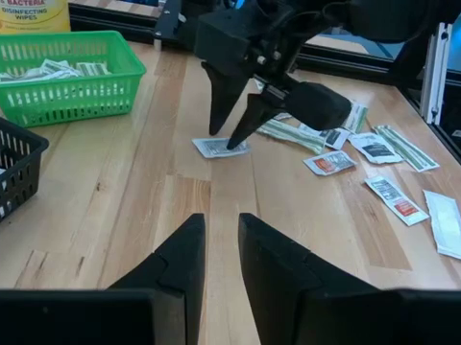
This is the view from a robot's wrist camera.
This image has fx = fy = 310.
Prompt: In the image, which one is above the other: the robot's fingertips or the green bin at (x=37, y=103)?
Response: In the image, the green bin at (x=37, y=103) is above the robot's fingertips.

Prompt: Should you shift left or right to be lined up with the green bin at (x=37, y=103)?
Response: It's left for the green bin at (x=37, y=103).

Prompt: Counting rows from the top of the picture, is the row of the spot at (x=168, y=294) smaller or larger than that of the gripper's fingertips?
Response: The row number is larger for the spot at (x=168, y=294).

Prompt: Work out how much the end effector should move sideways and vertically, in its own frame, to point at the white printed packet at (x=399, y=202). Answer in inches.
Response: Shift 8.1 inches to the right and 3.3 inches down.

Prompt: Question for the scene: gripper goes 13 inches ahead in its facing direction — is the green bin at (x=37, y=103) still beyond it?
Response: Nope.

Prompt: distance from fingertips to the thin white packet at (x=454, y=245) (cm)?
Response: My estimate: 30.4 centimetres.

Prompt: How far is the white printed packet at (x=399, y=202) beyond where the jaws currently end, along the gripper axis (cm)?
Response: About 20.1 centimetres.

